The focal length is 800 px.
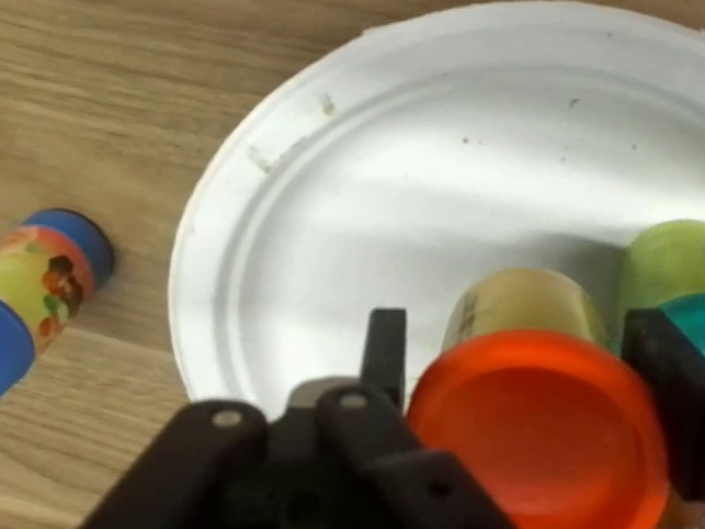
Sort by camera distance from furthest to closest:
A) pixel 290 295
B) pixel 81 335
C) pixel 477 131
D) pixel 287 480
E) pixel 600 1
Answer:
pixel 81 335 → pixel 290 295 → pixel 477 131 → pixel 600 1 → pixel 287 480

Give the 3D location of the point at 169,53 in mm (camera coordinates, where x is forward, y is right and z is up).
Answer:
(235, -53, 62)

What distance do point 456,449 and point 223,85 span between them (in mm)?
134

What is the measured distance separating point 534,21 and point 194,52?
0.325 feet

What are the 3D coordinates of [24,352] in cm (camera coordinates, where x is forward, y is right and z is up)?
(23.1, -9.3, -2.5)

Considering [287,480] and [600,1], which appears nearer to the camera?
[287,480]

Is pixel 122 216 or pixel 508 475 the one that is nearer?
pixel 508 475

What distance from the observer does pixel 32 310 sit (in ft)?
0.769

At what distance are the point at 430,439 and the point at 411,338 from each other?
0.389 ft

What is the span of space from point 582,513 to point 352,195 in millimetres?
122

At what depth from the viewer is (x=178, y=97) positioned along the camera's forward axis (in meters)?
0.241

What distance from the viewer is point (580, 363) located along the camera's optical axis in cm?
14.0

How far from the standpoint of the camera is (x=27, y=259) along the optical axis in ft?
0.799

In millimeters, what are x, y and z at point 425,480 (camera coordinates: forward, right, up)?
(98, 9, -26)

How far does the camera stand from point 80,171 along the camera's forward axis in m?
0.262

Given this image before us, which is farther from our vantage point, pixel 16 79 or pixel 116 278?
pixel 116 278

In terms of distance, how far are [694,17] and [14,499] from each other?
1.074ft

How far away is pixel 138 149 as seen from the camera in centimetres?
25.3

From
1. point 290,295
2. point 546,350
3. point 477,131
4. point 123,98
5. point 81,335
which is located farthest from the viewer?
point 81,335

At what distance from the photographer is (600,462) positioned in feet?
0.484

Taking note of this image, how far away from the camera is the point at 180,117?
0.244 m

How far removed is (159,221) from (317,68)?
3.46 inches

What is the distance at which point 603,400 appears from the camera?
0.144 m
